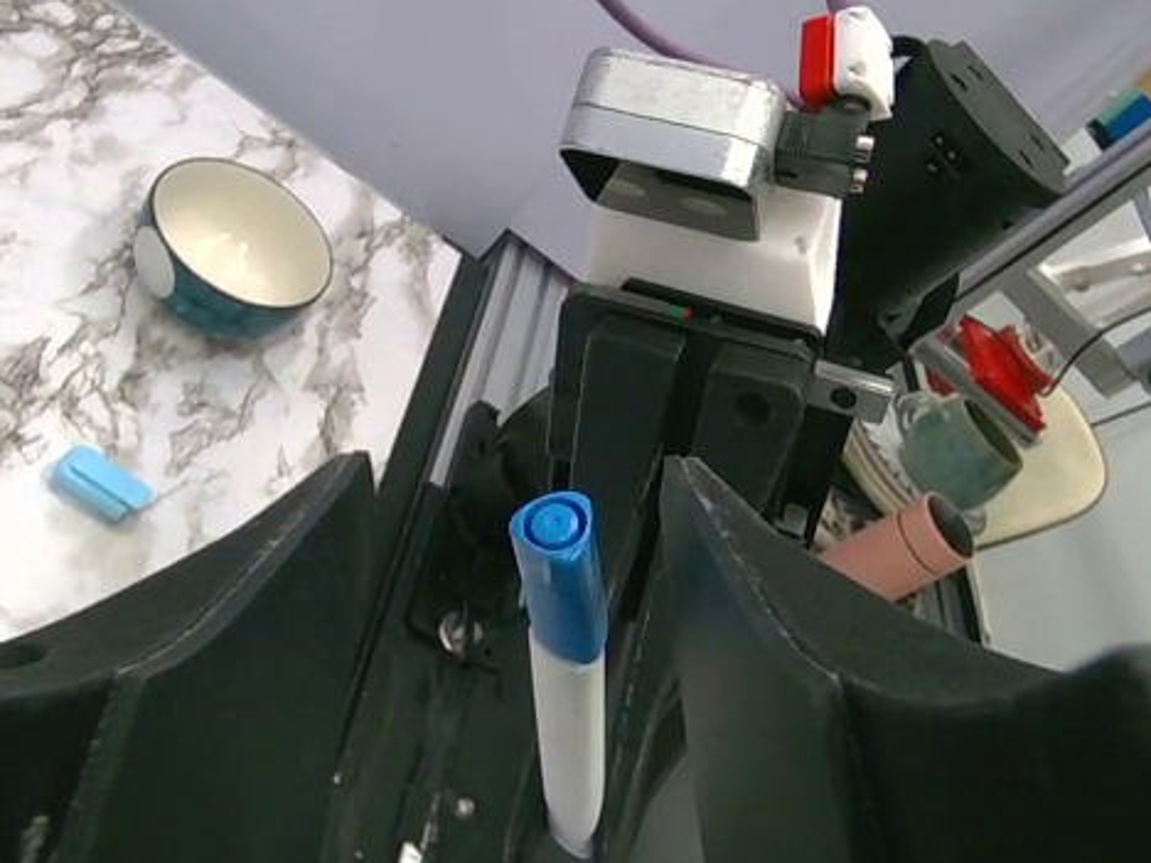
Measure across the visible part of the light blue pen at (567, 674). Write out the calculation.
Real span ≈ 1.3 cm
Edge pixels: (531, 679), (604, 670)
Apparent span = √((604 − 531)² + (679 − 670)²) = 74 px
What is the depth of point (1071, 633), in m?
2.474
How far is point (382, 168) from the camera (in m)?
0.820
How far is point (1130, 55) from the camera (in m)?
0.752
